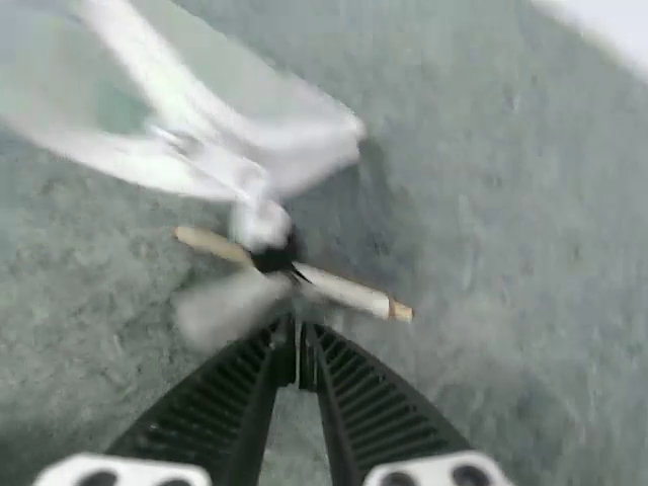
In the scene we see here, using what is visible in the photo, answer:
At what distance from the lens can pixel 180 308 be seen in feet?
0.81

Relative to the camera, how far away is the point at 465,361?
0.25 m

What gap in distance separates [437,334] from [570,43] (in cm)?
24.1

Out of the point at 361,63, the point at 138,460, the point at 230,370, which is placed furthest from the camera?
the point at 361,63

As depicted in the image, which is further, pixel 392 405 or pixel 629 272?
pixel 629 272

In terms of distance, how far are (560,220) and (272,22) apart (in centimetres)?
23.5

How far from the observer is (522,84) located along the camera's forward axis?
31.7 centimetres

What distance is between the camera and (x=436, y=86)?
1.021 feet

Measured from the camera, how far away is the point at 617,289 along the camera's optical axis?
0.879 feet

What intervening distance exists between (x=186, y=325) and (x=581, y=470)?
0.22m

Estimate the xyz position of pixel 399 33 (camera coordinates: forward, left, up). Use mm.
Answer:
(325, -47, 149)

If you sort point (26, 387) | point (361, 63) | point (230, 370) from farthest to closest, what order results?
1. point (361, 63)
2. point (26, 387)
3. point (230, 370)

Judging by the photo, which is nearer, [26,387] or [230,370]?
[230,370]

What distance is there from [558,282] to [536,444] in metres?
0.09

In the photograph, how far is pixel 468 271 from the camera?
0.873 ft

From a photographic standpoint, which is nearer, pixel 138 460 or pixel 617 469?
pixel 138 460

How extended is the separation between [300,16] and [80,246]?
0.21 meters

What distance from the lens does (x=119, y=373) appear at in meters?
0.23

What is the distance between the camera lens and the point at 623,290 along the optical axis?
0.27m

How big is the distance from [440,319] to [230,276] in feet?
0.39

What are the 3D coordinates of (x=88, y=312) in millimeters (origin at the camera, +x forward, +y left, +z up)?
(245, 131, -37)

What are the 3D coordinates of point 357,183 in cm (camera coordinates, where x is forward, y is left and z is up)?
(28.2, -1.5, 3.7)

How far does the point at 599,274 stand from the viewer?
270 mm
